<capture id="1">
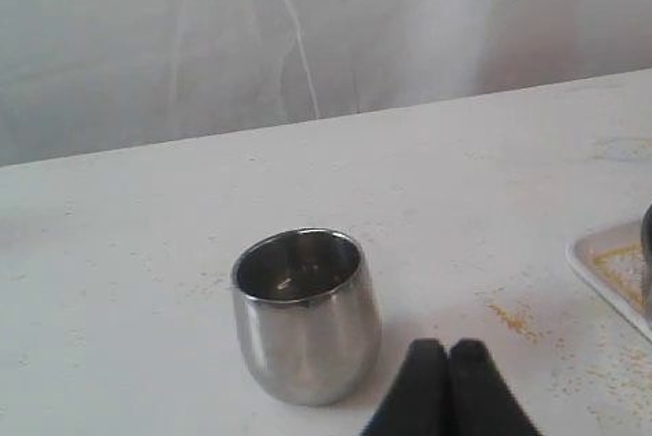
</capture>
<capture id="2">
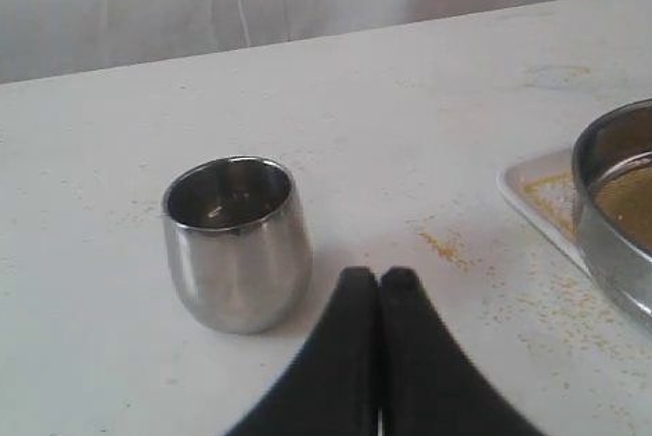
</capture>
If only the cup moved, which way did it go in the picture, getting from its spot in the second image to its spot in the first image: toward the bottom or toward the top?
toward the bottom
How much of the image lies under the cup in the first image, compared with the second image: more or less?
less
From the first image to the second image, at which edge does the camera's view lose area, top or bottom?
top
